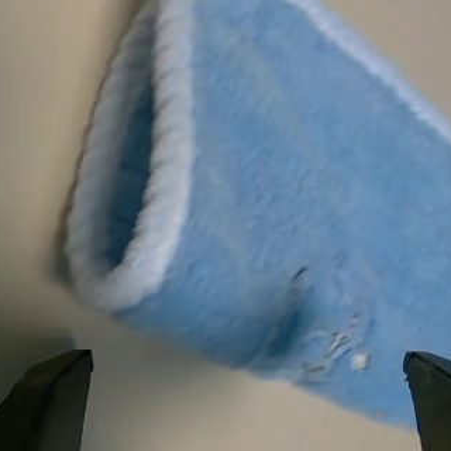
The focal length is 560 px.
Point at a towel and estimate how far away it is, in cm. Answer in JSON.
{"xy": [282, 213], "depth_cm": 14.9}
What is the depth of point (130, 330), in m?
0.142
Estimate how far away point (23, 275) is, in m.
0.127
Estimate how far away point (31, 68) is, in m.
0.127
